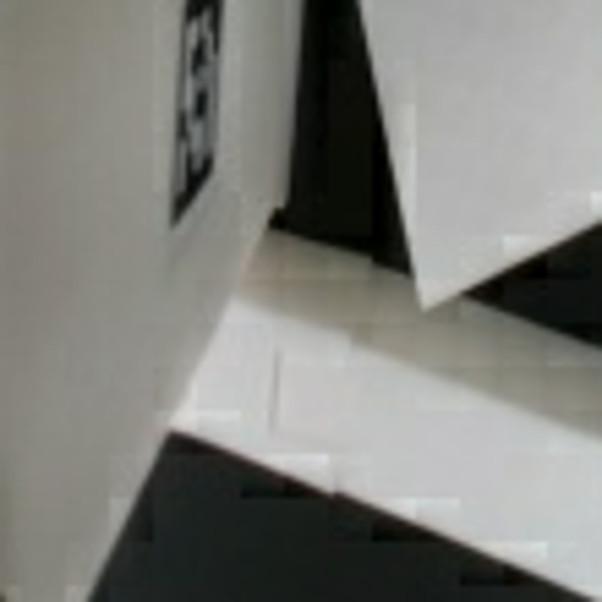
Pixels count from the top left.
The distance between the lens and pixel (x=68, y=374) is 10.1cm.
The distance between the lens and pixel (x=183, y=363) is 14.4cm.
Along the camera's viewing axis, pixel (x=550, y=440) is 17.9cm out.
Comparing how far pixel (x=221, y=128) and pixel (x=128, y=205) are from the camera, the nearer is pixel (x=128, y=205).
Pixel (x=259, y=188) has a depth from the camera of 18.3cm.
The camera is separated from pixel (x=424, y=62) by 16.8cm.
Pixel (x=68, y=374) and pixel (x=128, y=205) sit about 1.7cm from each other.
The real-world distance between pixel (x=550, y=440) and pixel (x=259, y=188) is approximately 6.7cm.
